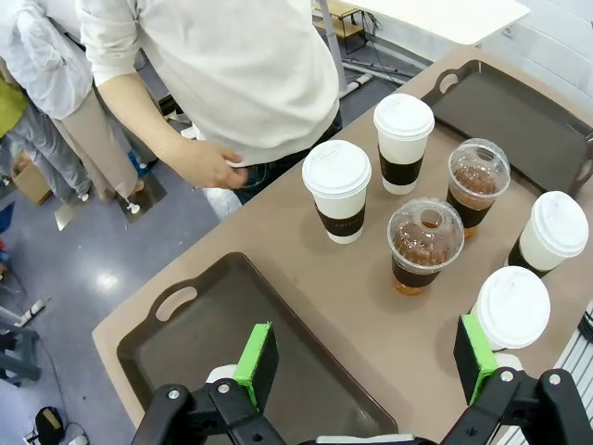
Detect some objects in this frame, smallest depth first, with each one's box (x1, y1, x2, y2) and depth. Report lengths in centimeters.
1. white paper coffee cup: [472, 266, 550, 350]; 29.1 cm
2. white paper coffee cup: [508, 191, 588, 277]; 31.5 cm
3. white paper coffee cup: [302, 140, 372, 244]; 41.7 cm
4. dark brown tray: [117, 253, 397, 443]; 43.6 cm
5. white paper coffee cup: [373, 94, 435, 195]; 44.0 cm
6. dark brown tray: [423, 60, 593, 197]; 57.2 cm
7. cardboard box: [13, 163, 52, 205]; 201.3 cm

